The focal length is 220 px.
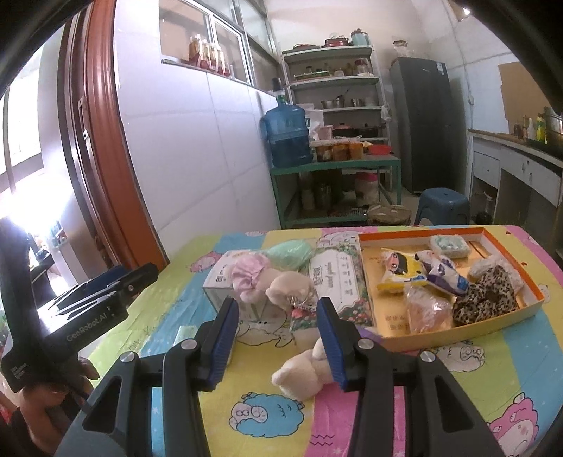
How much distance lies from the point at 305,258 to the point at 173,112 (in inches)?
23.04

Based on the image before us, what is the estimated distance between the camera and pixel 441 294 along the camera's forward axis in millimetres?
218

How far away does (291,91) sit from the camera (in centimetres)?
188.8

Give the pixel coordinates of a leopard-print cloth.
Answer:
[489, 295]

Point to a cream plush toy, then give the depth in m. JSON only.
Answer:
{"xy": [305, 373], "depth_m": 0.162}

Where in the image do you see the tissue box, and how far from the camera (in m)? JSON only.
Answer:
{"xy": [225, 281], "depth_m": 0.272}

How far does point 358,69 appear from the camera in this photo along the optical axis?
5.651 feet

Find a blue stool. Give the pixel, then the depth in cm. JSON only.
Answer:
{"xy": [443, 206], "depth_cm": 84.4}

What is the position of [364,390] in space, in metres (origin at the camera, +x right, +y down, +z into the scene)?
(0.027, 0.046, 0.053)

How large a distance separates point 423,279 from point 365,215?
4.026 ft

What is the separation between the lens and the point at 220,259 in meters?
0.318

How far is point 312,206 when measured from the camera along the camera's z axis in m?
2.012

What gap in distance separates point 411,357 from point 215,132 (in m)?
0.870

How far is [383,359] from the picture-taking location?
6.5 centimetres

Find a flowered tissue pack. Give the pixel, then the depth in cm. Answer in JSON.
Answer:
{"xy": [338, 281], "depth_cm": 23.9}

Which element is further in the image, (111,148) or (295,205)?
(295,205)

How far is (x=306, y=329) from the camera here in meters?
0.204

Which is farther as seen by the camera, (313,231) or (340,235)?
(313,231)

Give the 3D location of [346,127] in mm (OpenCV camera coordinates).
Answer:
(753, -1317, 2058)

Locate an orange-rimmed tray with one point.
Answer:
[493, 318]

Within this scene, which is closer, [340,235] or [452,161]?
[340,235]

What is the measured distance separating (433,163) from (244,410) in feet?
8.107

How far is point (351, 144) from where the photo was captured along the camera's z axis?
113.5 cm
